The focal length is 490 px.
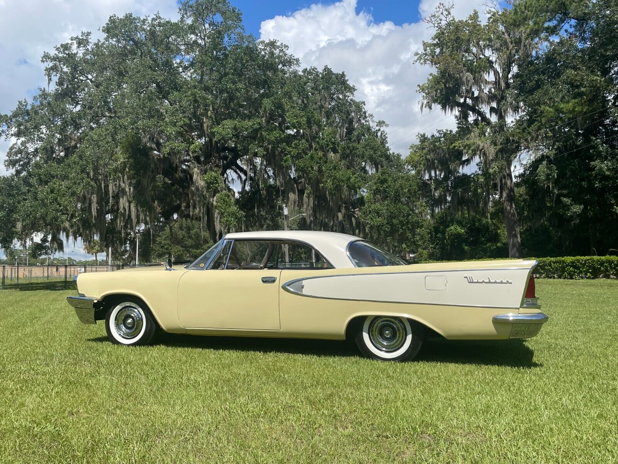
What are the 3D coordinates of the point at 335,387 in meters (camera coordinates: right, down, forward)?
(0.22, 1.34, 4.24)

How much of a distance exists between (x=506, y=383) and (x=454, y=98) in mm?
27411

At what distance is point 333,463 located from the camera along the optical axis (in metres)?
2.72

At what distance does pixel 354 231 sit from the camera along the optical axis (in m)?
31.1

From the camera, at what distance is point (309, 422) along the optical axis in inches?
132

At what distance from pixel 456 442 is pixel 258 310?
119 inches

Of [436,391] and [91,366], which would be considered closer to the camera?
[436,391]

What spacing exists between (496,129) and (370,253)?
2415 centimetres

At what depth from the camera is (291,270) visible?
5664mm

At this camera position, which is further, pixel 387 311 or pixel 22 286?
pixel 22 286

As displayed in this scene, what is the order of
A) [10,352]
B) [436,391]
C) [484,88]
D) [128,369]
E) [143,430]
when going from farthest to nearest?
1. [484,88]
2. [10,352]
3. [128,369]
4. [436,391]
5. [143,430]

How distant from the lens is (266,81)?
79.0 feet

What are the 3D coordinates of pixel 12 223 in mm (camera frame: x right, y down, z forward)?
(-14534, -426, 24141)

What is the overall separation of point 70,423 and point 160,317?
275 centimetres

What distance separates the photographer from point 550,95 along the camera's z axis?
2433 centimetres

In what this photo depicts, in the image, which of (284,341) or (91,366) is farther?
(284,341)

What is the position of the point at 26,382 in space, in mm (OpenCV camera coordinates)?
(-2570, 1367, 4473)

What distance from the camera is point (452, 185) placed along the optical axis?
30938 mm

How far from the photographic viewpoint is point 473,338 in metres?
5.00

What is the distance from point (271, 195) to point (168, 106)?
684 centimetres

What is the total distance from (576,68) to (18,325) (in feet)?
83.2

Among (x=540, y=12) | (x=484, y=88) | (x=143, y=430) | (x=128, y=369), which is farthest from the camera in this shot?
(x=484, y=88)

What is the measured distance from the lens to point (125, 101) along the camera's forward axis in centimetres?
2188
